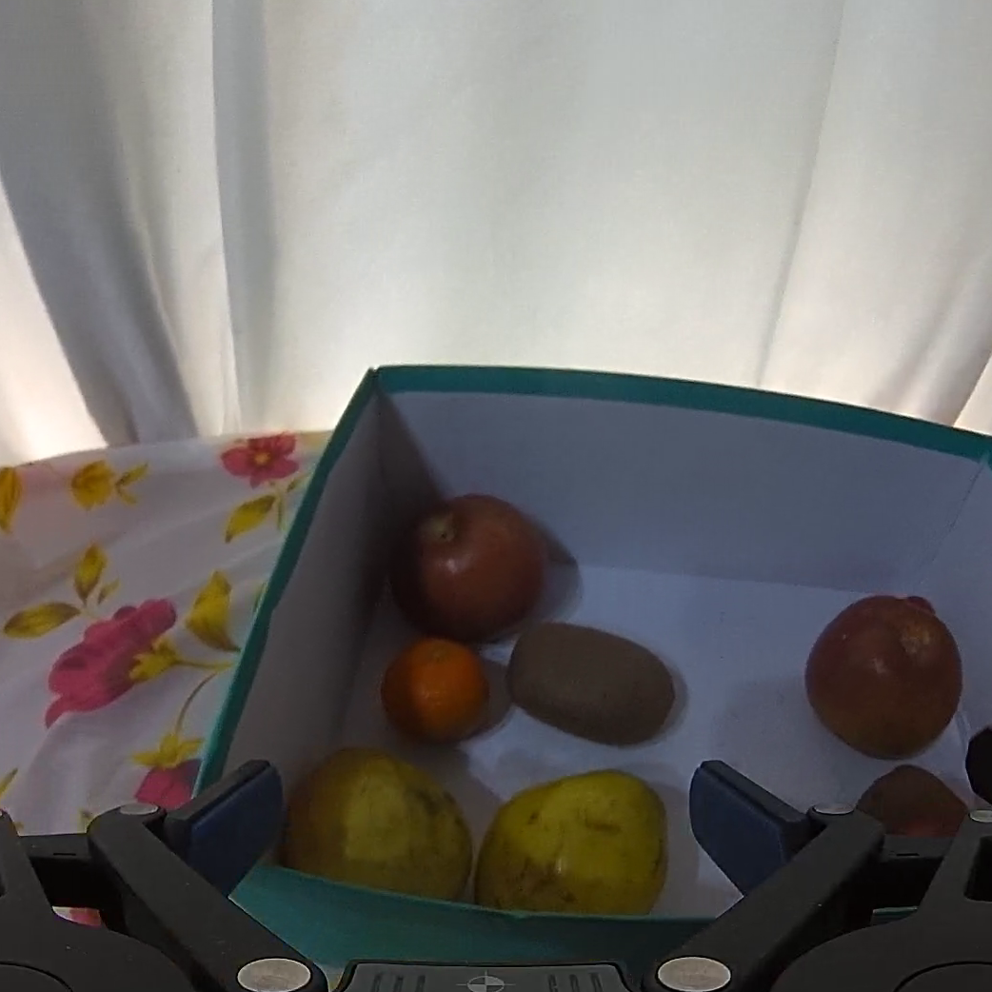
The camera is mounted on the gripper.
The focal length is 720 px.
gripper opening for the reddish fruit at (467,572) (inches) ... 2.5
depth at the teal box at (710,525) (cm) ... 32.1
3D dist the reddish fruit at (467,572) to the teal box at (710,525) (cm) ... 11.9
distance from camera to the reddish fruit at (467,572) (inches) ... 11.3
